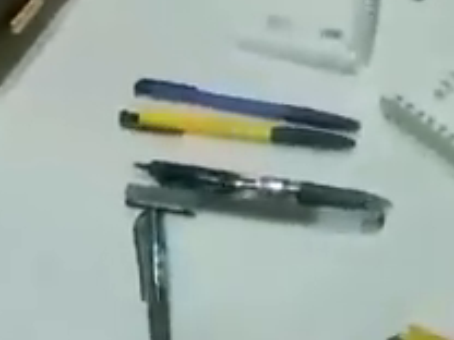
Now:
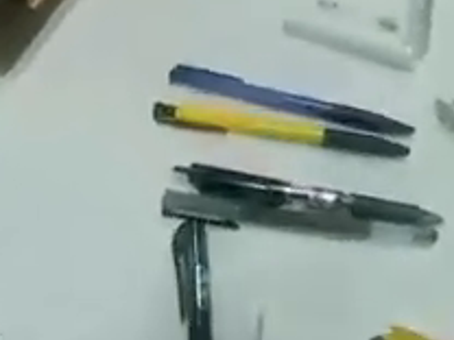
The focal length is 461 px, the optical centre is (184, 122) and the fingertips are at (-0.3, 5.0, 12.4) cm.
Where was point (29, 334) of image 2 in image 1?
[10, 321]
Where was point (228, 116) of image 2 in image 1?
[185, 119]
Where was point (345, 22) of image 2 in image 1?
[295, 35]
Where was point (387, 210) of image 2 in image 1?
[336, 196]
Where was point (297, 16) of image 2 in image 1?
[250, 32]
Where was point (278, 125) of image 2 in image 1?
[231, 125]
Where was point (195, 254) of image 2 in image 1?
[153, 238]
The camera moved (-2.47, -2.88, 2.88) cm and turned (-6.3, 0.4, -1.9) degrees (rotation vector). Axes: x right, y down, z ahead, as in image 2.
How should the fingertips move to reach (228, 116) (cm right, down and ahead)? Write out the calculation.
Same point in image 1: (185, 119)
Lens distortion: small
With the camera's turn undone = (185, 119) rotated by (6.3, -0.4, 1.9) degrees = (183, 68)
Disparity in y = 68 - 116 = -48 px
Pixels from centre = 68 - 122 = -54 px
Depth = (focal length * move down - pixels from centre * move ahead) / disparity = (461 * (-2.88) - (-54) * 2.88) / (-48) = (-1327.68 - (-155.52)) / (-48) = -1172.16 / (-48) = 24.4 cm
Right of the camera = (x - centre x) * depth / focal length = (228 - 184) * 24.4 / 461 = 2.3 cm
Down from the camera = (y - centre y) * depth / focal length = (116 - 122) * 24.4 / 461 = -0.3 cm
From the fingertips = (right, down, depth) - fingertips = (2.3, -0.3, 24.4) - (-0.3, 5.0, 12.4) = (2.6, -5.3, 12.0) cm
If I closed now, would that point be between the fingertips? no
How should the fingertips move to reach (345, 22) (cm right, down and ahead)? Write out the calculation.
Same point in image 1: (295, 35)
Lens distortion: too large to triangulate
Depth by eye ≈ 26.2 cm
Right of the camera ≈ 9.8 cm
Down from the camera ≈ -6.1 cm
From the fingertips = (right, down, depth) - fingertips = (9.8, -6.1, 26.2) - (-0.3, 5.0, 12.4) = (10.1, -11.1, 13.8) cm
If I closed now, would that point be between the fingertips? no
